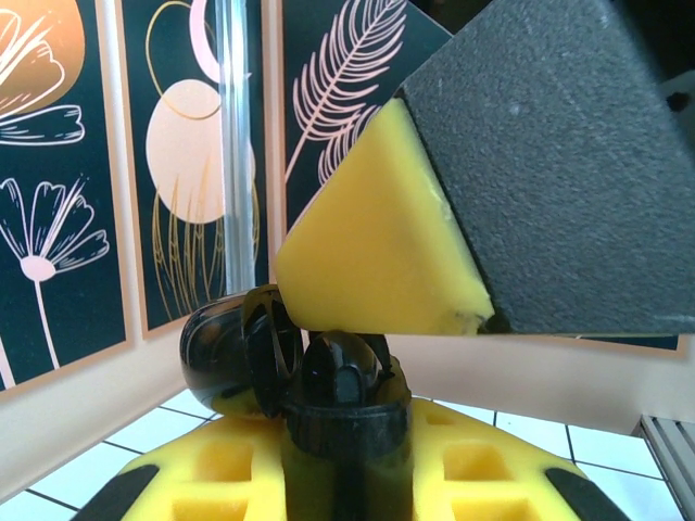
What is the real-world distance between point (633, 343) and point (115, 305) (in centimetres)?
78.4

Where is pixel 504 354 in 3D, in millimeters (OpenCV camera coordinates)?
(271, 156, 728)

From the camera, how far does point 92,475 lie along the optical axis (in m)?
0.514

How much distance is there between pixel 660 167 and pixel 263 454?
0.069 meters

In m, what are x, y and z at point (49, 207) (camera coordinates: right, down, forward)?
(-0.368, -0.069, 0.529)

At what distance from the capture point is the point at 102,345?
61.3 cm

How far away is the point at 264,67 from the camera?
2.630 feet

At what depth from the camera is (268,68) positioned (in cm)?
80.0

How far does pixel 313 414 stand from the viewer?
0.063 meters

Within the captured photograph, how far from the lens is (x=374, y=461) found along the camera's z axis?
0.062 m

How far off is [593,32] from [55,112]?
634 mm

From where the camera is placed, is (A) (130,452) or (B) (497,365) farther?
(B) (497,365)

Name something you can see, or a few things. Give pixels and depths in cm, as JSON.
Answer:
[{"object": "black charging case", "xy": [345, 424], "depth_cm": 6.2}]

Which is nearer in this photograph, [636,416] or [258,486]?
[258,486]

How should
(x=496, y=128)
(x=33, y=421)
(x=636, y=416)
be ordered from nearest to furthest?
(x=496, y=128), (x=33, y=421), (x=636, y=416)

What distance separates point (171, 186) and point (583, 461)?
0.733 metres

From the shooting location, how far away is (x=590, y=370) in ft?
2.239

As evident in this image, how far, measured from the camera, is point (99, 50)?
576 millimetres
